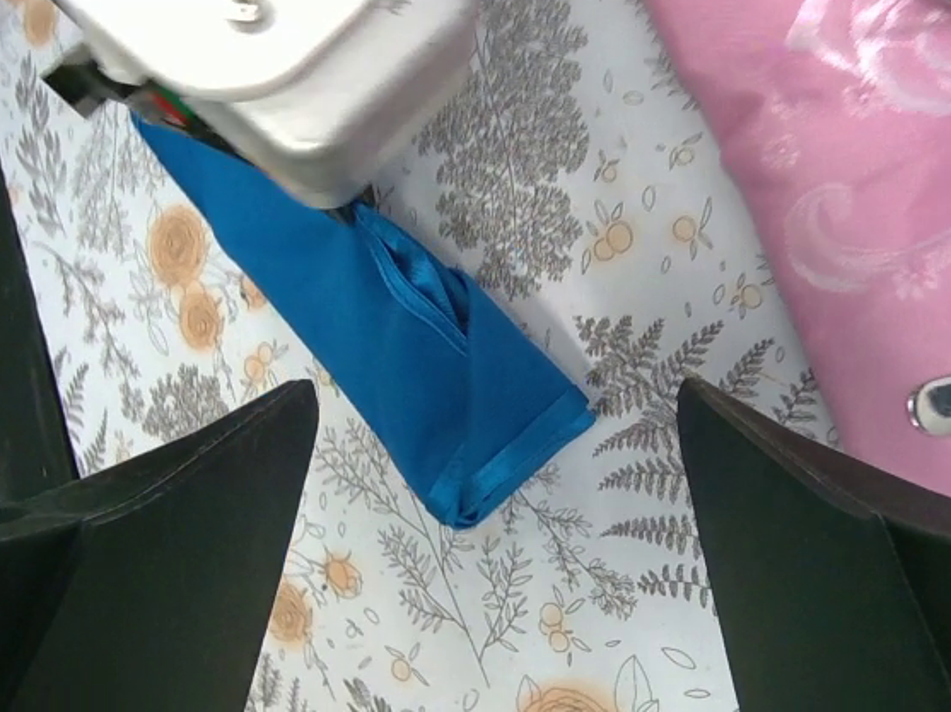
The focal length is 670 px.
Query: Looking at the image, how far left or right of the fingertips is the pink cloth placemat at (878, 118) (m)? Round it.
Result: 0.12 m right.
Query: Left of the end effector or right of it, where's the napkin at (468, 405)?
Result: Left.
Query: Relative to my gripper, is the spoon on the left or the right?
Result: Right.
